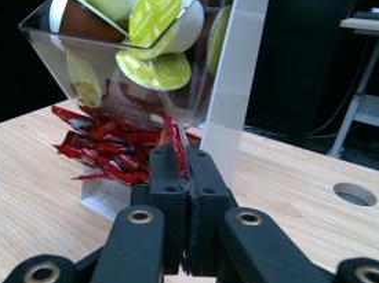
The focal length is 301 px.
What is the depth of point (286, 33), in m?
1.471
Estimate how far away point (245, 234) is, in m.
0.067
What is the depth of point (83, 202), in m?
0.359
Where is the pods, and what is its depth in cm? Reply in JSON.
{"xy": [158, 67], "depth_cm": 19.7}
